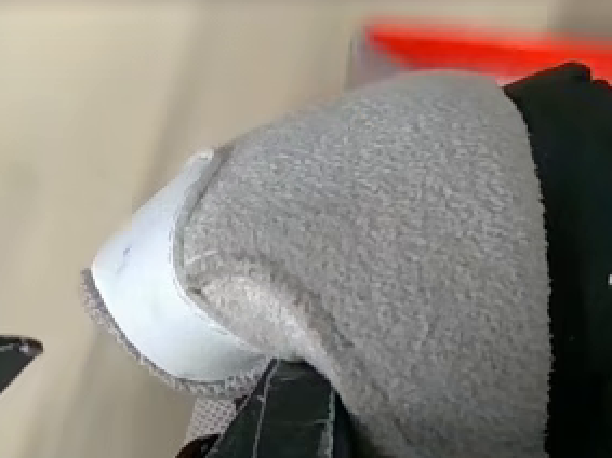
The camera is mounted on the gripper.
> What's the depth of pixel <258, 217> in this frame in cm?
8.4 centimeters
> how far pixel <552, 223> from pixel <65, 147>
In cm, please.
32.6 centimeters
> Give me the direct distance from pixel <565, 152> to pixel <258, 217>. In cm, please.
3.0 centimeters
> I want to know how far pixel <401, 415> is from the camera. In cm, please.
7.5 centimeters
